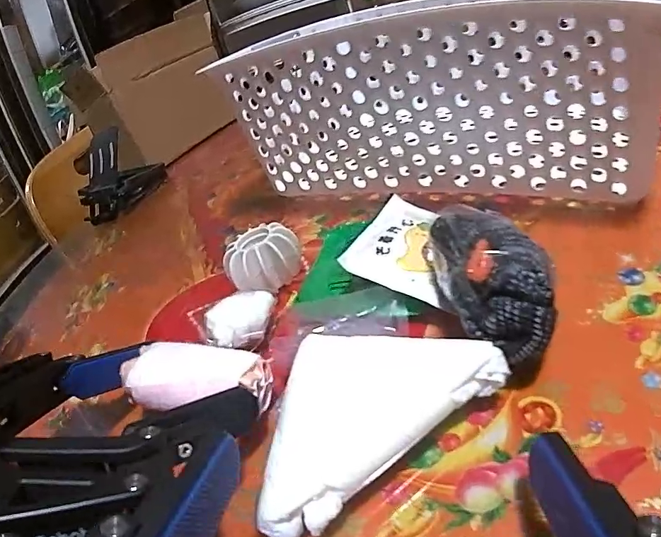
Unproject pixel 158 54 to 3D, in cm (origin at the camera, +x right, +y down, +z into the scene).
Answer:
(-25.9, -31.6, 55.0)

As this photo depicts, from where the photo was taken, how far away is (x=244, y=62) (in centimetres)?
25.5

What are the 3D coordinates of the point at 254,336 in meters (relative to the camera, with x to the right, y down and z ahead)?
(-0.037, 0.032, 0.206)

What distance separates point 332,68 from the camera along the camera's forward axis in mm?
230

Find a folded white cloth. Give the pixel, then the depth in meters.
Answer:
(373,421), 0.134 meters

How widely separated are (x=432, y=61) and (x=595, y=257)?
5.13 inches

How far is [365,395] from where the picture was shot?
138 millimetres

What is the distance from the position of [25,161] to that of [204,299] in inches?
33.32

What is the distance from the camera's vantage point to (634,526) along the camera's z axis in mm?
58

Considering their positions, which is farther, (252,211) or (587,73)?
(252,211)

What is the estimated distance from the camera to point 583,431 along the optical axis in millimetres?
126

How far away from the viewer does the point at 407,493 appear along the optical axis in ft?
0.44

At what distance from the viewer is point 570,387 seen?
5.57 inches

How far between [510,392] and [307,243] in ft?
0.57

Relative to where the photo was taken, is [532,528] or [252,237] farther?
[252,237]

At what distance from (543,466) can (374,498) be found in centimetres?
6.5

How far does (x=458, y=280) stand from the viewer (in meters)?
0.15
